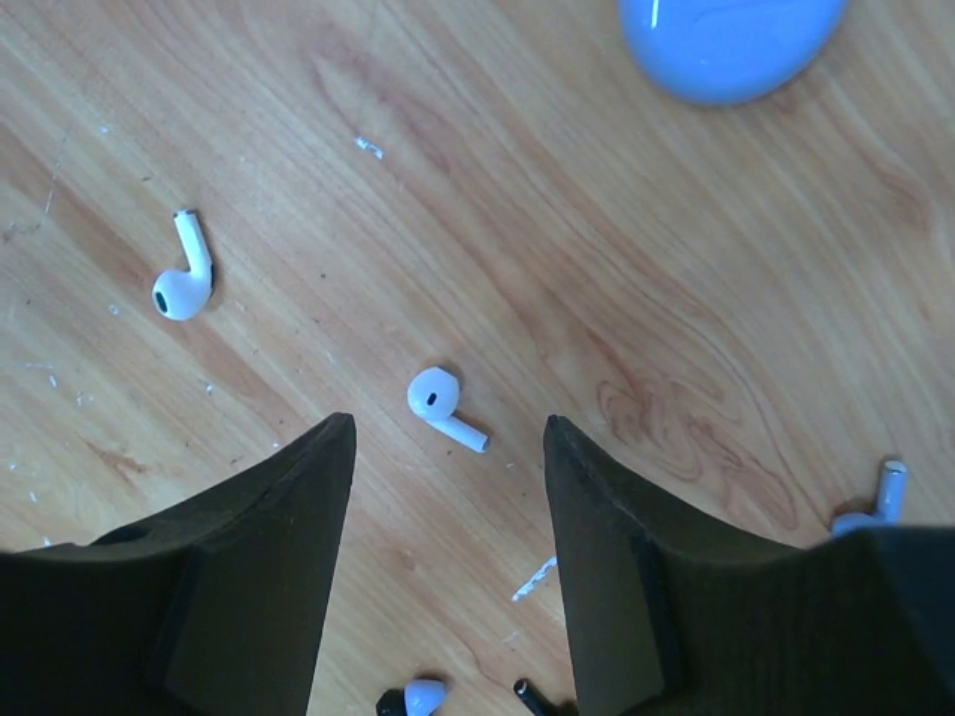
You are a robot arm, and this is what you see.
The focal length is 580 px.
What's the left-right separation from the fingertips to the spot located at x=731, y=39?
64 millimetres to the right
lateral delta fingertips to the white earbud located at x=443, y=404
3 millimetres to the left
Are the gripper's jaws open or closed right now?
The gripper's jaws are open, with a gap between them.
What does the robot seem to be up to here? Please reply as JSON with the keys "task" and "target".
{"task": "reaching to pick up a small item", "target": "white earbud"}
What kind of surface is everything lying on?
A scuffed brown wood-grain surface
